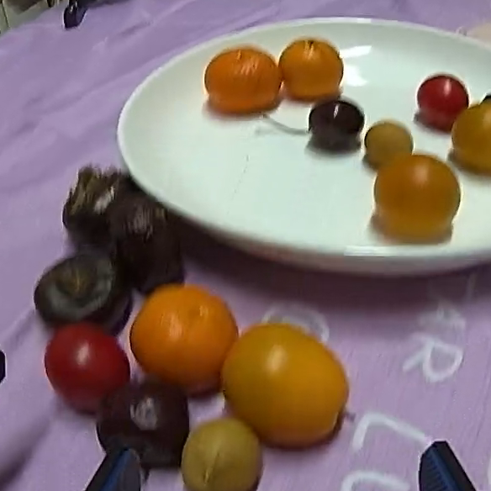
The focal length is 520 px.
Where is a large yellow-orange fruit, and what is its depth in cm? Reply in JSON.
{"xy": [285, 384], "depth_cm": 15.1}
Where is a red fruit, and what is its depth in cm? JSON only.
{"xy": [87, 366], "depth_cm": 16.6}
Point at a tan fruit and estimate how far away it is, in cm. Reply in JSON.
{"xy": [221, 460], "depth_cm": 14.6}
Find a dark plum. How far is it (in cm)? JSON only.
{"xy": [144, 419], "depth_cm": 15.2}
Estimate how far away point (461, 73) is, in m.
0.309
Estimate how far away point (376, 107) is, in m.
0.297
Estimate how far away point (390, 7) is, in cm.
46.7
